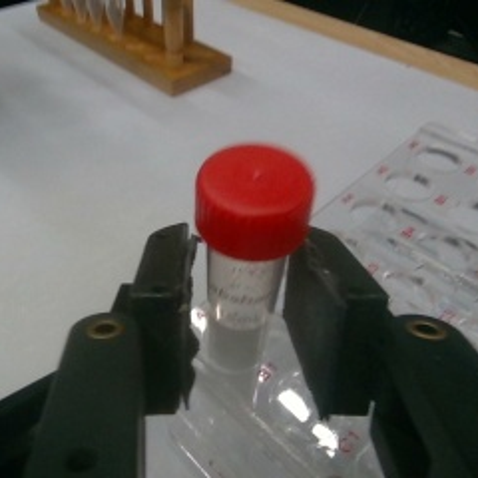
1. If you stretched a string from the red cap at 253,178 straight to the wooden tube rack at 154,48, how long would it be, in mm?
363 mm
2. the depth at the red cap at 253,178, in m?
0.06 m
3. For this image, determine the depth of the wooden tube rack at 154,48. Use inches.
15 in
